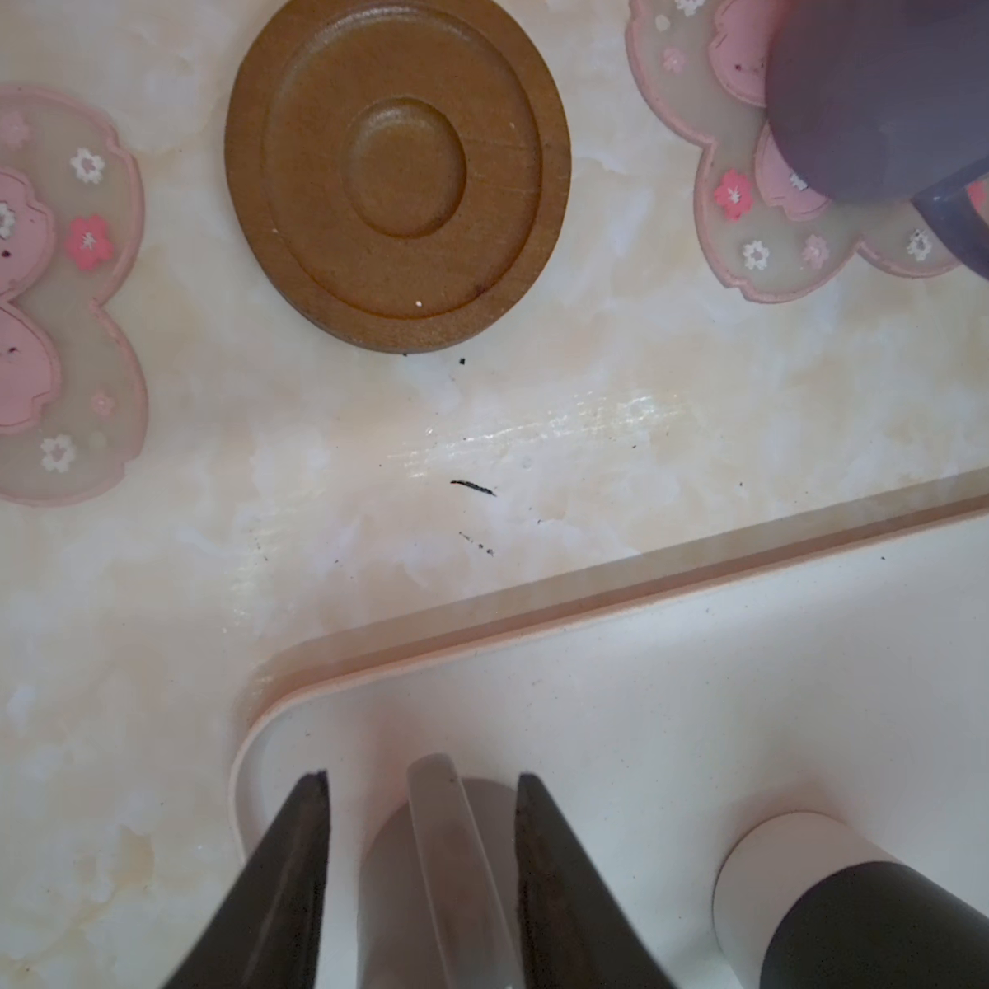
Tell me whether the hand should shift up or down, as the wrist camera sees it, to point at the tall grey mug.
Up

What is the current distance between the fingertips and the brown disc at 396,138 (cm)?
17.6 cm

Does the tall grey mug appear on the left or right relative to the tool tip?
Right

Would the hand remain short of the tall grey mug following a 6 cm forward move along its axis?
Yes

